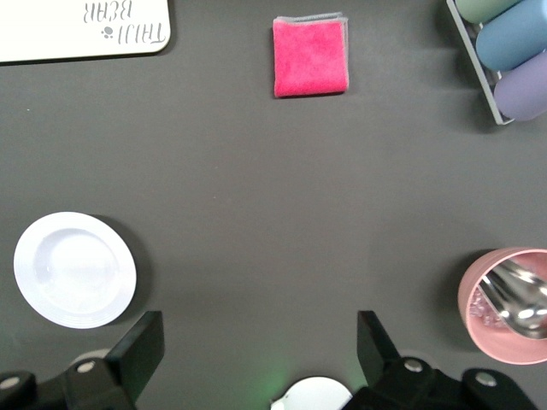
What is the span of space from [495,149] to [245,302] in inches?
20.50

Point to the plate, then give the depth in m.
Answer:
(74,271), 0.615 m

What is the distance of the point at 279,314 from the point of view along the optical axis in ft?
2.056

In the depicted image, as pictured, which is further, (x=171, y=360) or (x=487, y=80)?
(x=171, y=360)

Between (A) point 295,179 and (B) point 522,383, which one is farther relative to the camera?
(B) point 522,383

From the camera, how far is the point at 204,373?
2.144 feet

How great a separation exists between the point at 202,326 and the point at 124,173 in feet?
1.056

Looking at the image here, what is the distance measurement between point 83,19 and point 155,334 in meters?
0.600

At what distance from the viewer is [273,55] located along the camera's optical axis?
0.545m

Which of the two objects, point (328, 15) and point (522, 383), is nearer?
point (328, 15)

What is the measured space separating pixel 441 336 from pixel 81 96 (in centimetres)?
78.6

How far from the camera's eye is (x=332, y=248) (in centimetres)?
60.2

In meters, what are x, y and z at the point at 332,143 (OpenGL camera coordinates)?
(0.098, 0.109, -0.568)

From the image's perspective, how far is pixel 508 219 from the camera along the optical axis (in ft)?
1.913

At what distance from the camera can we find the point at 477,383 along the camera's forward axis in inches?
3.70

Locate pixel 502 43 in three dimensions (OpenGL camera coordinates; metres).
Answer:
(0.307, 0.221, -0.445)

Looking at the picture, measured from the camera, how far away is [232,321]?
632 mm

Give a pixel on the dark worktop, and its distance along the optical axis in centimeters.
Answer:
[256,189], 58.6 centimeters

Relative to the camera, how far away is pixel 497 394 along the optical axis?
0.293 ft
